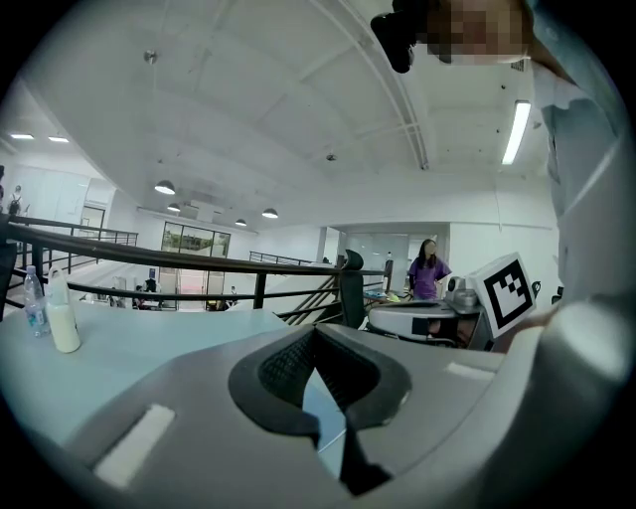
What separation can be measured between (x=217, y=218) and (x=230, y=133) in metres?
4.016

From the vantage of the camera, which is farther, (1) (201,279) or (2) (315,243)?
(1) (201,279)

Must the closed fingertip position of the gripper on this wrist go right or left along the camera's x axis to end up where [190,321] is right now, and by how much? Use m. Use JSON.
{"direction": "left", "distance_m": 0.532}

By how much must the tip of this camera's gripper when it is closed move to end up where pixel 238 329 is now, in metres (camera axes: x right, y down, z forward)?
(-0.327, 0.276, 0.442)

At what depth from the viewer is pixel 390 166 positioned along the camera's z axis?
313.4 centimetres

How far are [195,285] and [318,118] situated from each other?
8.134 meters

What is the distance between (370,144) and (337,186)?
167.3 cm

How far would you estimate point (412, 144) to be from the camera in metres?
2.093

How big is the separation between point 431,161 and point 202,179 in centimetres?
654.5

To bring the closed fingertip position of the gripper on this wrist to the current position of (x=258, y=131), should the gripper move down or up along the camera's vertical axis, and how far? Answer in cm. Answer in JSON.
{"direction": "up", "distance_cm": 259.0}

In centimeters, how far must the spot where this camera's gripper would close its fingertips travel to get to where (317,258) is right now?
452.2

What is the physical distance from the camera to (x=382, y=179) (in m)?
3.315

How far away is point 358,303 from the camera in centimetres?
121.4

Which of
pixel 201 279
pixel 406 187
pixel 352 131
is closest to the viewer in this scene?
pixel 352 131

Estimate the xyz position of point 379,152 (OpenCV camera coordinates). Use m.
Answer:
(1.409, -2.146, 2.765)

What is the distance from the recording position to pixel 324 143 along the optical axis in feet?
9.308

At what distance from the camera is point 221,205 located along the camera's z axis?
17.981 ft

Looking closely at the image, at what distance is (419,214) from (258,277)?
129.04 inches

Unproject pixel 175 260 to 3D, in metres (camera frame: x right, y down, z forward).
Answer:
(-0.692, 0.048, 0.593)

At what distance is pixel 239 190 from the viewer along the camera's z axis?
5.001m

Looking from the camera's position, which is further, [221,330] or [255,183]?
[255,183]

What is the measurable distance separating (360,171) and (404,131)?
1709 millimetres

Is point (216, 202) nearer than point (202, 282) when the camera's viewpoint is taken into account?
Yes

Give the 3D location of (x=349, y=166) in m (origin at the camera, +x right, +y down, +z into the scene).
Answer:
(0.902, -2.179, 3.497)

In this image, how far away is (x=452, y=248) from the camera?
90.32 inches

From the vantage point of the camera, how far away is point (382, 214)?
3.308 m

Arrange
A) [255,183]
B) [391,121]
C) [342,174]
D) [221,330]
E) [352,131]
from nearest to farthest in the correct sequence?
[221,330]
[391,121]
[352,131]
[342,174]
[255,183]
